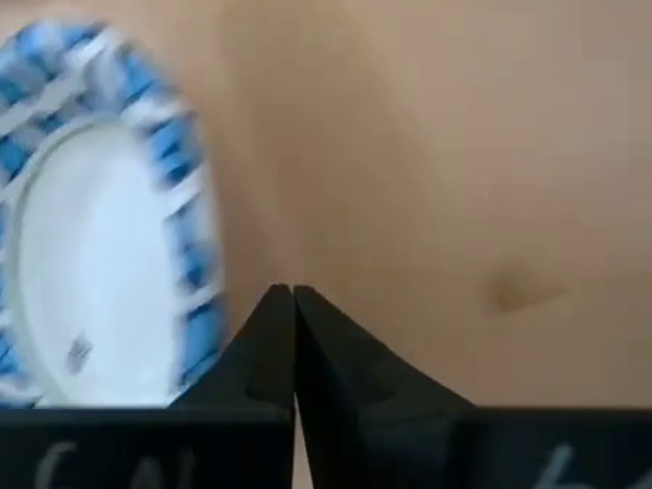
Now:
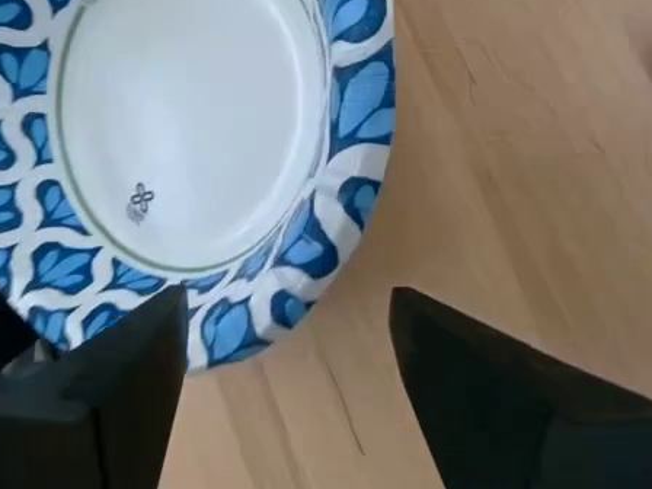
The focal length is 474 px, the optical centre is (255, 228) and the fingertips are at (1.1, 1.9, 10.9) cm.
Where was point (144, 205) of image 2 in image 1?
[81, 358]
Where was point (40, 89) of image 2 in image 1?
out of view
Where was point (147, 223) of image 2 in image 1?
[83, 374]
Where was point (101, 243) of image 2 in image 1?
[42, 390]
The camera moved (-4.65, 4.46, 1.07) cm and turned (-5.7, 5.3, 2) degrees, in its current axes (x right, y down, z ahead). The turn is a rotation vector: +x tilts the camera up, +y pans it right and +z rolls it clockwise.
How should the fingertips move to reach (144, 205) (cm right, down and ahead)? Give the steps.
Same point in image 1: (81, 358)
Lens distortion: small
Corrected for the turn = (81, 358) rotated by (5.7, -5.3, -2) degrees = (38, 319)
Shift in y = 319 - 205 = 114 px
Pixels from centre = 319 - 228 = 91 px
Depth = (focal length * move down - pixels from centre * move ahead) / shift = (474 * 4.46 - 91 * 1.07) / 114 = (2114.04 - 97.37) / 114 = 2016.67 / 114 = 17.7 cm
Right of the camera = (x - centre x) * depth / focal length = (144 - 255) * 17.7 / 474 = -4.1 cm
Down from the camera = (y - centre y) * depth / focal length = (205 - 228) * 17.7 / 474 = -0.9 cm
From the fingertips = (right, down, depth) - fingertips = (-4.1, -0.9, 17.7) - (1.1, 1.9, 10.9) = (-5.2, -2.8, 6.8) cm
Is that point where the fingertips would close? no
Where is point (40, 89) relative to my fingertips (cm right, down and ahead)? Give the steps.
Same point in image 1: out of view, so can't triangulate
Depth by eye ≈ 17.4 cm
Right of the camera = (x - centre x) * depth / focal length = (40 - 255) * 17.4 / 474 = -7.9 cm
Down from the camera = (y - centre y) * depth / focal length = (89 - 228) * 17.4 / 474 = -5.1 cm
From the fingertips = (right, down, depth) - fingertips = (-7.9, -5.1, 17.4) - (1.1, 1.9, 10.9) = (-9.0, -7.0, 6.5) cm
Is that point where the fingertips would close? no
